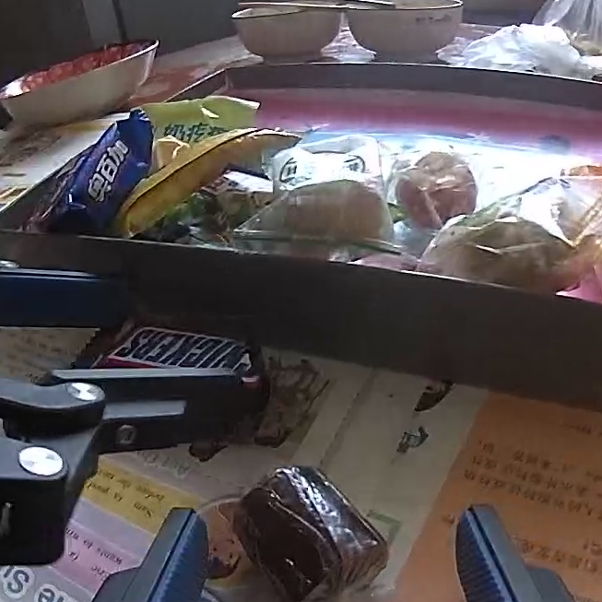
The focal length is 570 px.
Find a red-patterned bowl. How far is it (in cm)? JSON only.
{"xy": [78, 80], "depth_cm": 40.3}
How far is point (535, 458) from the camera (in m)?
0.149
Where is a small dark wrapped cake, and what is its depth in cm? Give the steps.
Position in the image: (309, 540)
Edge pixels: (262, 479), (352, 593)
Apparent size = √((352 − 262)² + (593 − 479)²) = 145 px
Real size ≈ 3.1 cm
Depth = focal length × real size / apparent size = 570 × 3.1 / 145 = 12.2 cm
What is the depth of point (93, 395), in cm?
10.4
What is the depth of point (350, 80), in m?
0.334
